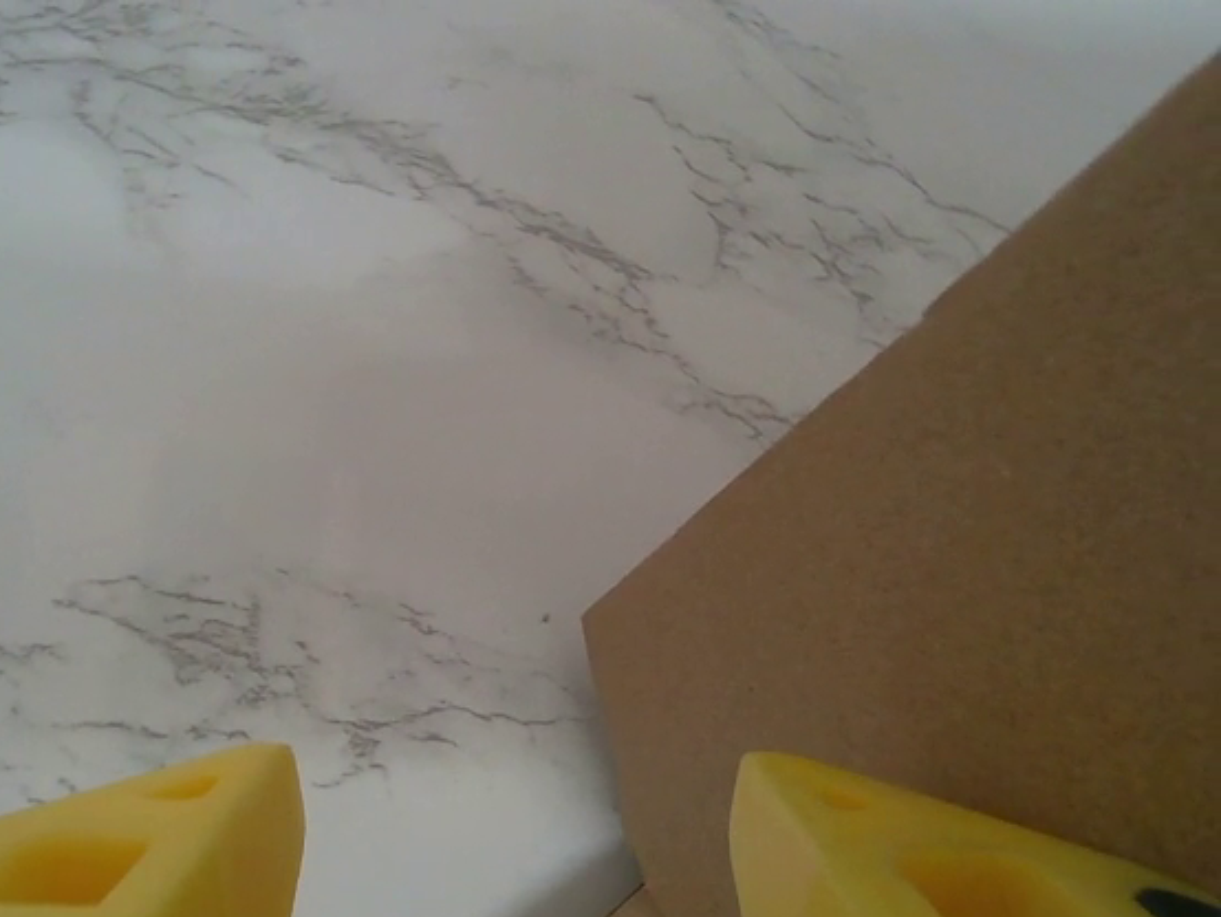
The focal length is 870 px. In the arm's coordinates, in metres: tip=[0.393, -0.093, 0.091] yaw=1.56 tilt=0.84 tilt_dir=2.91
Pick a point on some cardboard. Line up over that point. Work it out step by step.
Cardboard: pixel (953, 596)
Spot straight below the gripper: (428, 790)
Gap right in the image ≈ 0.040 m
Gap up in the image ≈ 0.020 m
Image right, in the arm's axes = (cos(yaw), sin(yaw)) = (cos(1.56), sin(1.56)) = (0.011, 1.000)
Image up, in the arm's axes = (-sin(yaw), cos(yaw)) = (-1.000, 0.011)
Move = gap right * image right + gap up * image up = 0.040 * (0.011, 1.000) + 0.020 * (-1.000, 0.011) = (-0.020, 0.040) m
Goal = tip + move = (0.393, -0.093) + (-0.020, 0.040) = (0.373, -0.053) m
Distance to move = sqrt((-0.020)^2 + 0.040^2) = 0.045 m
Lined up before the move (within 0.02 m)? 0.045 >= 0.02, so no
